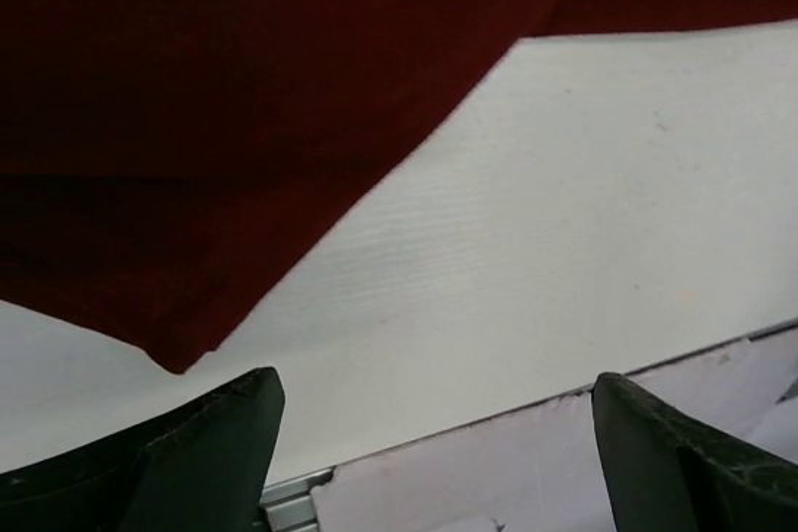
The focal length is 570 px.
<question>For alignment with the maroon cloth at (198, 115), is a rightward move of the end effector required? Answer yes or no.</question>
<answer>No</answer>
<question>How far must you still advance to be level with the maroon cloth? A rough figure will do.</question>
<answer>The maroon cloth: 0.05 m.</answer>
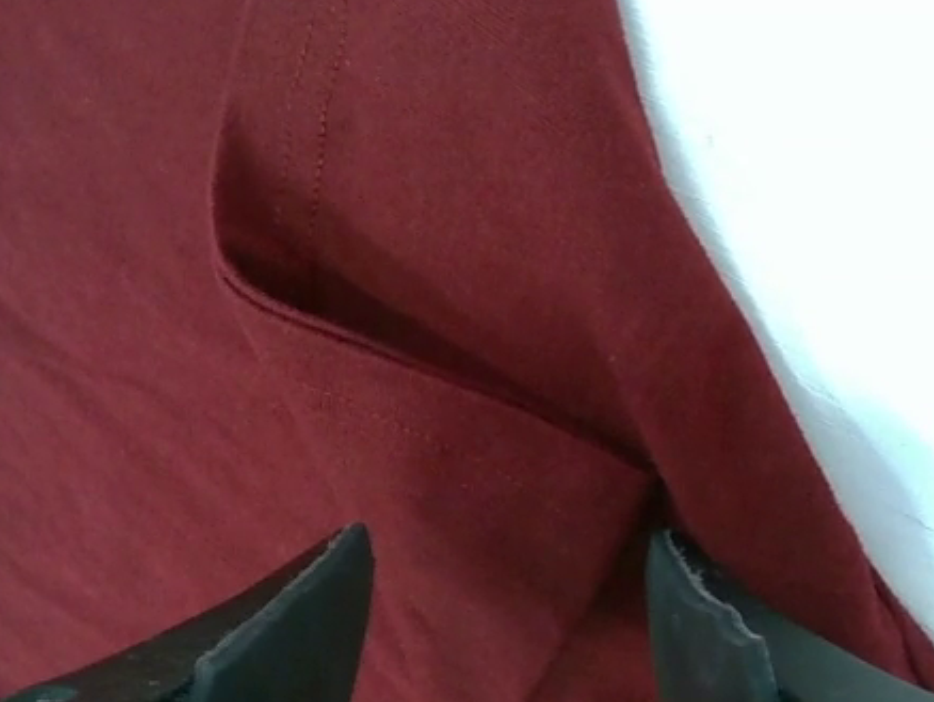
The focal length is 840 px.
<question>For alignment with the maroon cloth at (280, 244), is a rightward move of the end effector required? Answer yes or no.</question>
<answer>No</answer>
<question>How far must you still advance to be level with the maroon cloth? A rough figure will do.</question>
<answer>The maroon cloth: 0.06 m.</answer>
